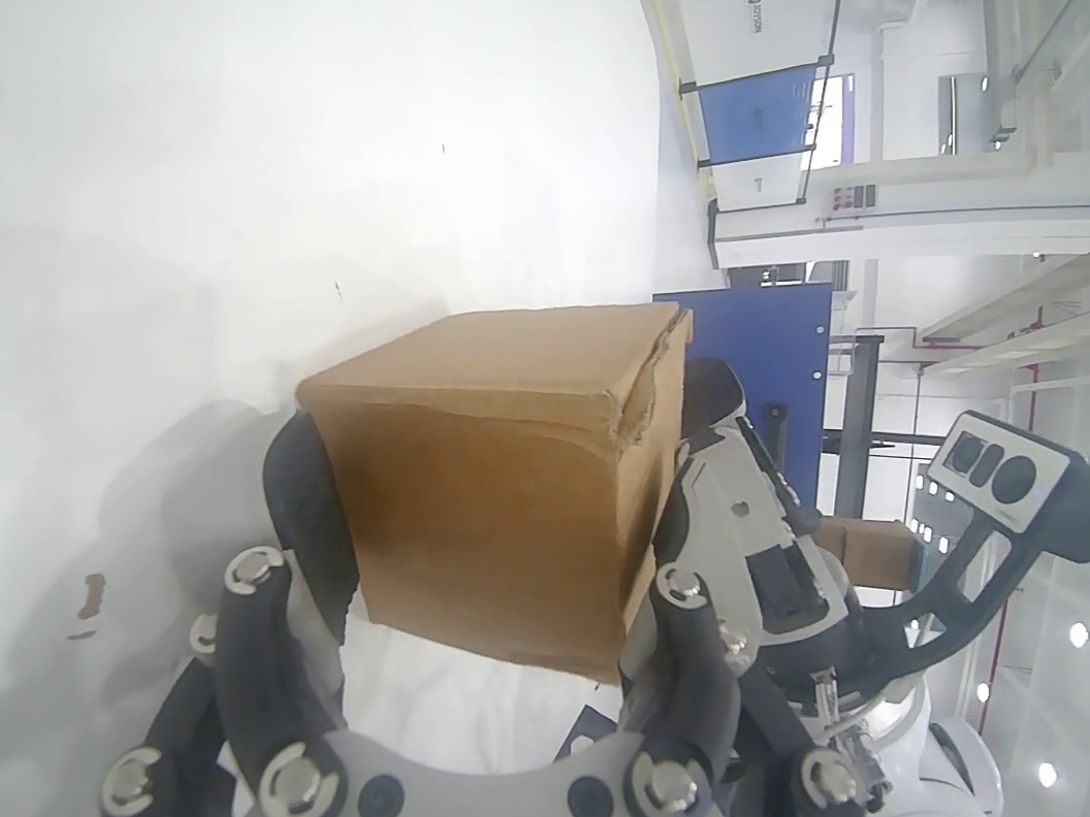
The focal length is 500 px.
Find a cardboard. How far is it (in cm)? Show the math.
Position in the image: (879, 551)
Edges: (864, 586), (868, 520)
Size in the image = √((868 - 864)² + (586 - 520)²) = 66 px
True size ≈ 9.3 cm
Distance = focal length · true size / size in the image = 500 · 9.3 / 66 = 70.5 cm
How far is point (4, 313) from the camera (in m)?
0.074
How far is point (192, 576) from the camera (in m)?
0.104
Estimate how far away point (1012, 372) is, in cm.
553.0
